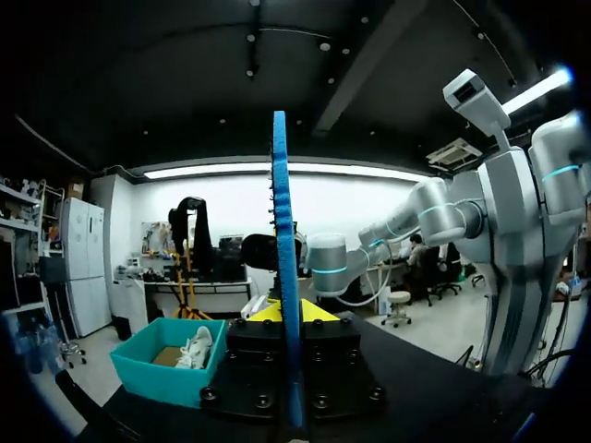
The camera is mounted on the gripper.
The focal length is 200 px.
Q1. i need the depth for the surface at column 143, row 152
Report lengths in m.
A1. 2.55

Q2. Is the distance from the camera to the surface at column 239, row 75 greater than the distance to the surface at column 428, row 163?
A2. no

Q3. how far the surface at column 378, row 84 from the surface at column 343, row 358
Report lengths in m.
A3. 3.12

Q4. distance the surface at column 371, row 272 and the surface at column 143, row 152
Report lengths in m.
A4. 4.59

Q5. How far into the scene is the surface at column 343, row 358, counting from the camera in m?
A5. 0.07

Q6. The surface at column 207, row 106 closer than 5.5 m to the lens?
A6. yes

